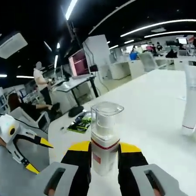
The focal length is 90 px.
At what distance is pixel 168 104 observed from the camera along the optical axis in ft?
0.98

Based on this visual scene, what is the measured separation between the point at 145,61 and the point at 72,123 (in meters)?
1.89

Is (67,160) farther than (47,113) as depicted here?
No

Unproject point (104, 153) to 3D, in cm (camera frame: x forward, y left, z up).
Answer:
(8.9, -0.6, -6.2)

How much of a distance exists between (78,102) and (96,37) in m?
3.73

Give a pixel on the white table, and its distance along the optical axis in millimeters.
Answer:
(154, 122), 255 millimeters

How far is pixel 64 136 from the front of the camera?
33.9 centimetres

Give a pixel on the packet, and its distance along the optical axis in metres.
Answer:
(81,122), 0.400 metres

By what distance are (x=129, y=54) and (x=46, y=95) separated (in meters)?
2.78

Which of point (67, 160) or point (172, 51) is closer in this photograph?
point (67, 160)

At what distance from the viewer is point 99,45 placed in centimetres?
392.9

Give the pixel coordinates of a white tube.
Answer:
(193, 98)

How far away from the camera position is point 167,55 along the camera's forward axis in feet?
5.59

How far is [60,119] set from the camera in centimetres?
49.1

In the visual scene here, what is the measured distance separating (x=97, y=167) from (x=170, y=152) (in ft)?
0.60

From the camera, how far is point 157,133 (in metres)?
0.21

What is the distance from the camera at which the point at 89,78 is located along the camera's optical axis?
27.55 inches

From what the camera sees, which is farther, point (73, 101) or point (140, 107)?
point (73, 101)

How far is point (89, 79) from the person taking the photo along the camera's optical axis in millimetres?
710

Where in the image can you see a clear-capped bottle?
(104, 137)

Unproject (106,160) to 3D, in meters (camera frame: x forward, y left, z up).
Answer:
(0.093, -0.009, -0.076)
